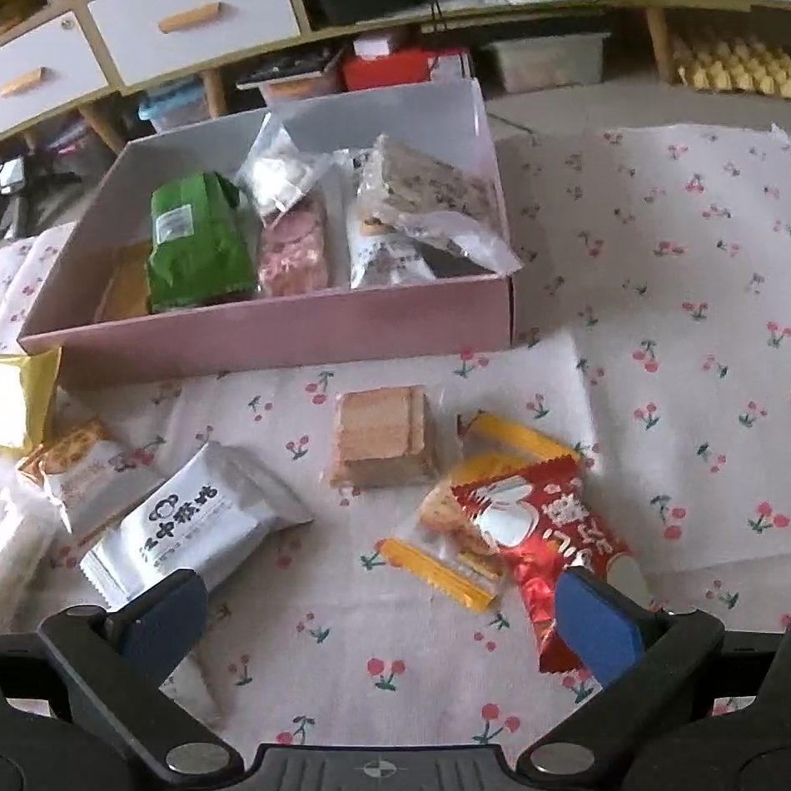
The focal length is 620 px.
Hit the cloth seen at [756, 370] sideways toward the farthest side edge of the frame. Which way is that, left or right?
Left
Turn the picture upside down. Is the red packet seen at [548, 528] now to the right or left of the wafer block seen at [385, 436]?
Left
